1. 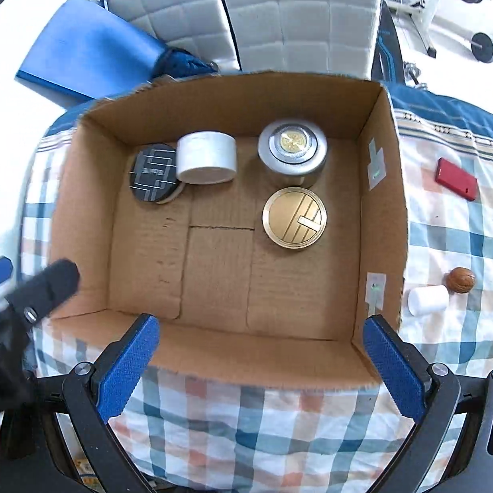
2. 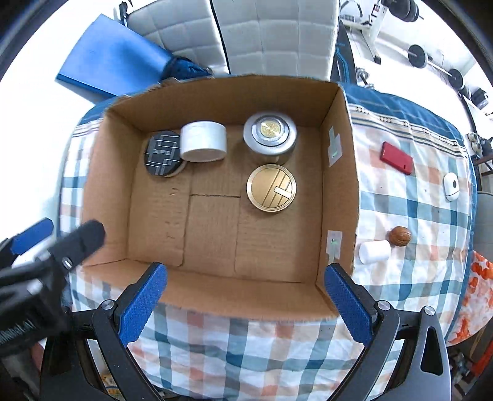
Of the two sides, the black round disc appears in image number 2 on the left.
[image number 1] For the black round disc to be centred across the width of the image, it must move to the right.
